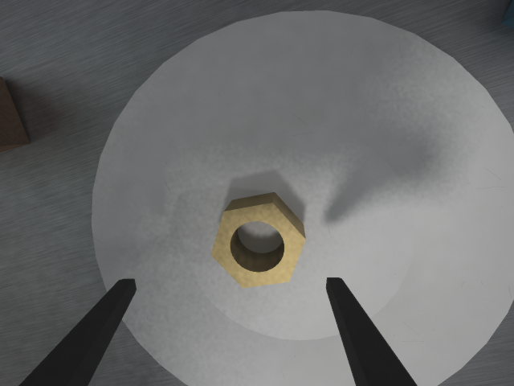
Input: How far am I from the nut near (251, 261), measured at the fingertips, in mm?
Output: 27 mm.
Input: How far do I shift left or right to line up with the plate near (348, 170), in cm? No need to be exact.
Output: Right: 5 cm.
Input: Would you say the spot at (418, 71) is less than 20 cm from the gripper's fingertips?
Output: Yep.
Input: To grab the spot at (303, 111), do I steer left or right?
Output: Right.
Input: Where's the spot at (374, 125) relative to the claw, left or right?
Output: Right.
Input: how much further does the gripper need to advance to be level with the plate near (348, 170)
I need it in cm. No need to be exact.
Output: 4 cm.
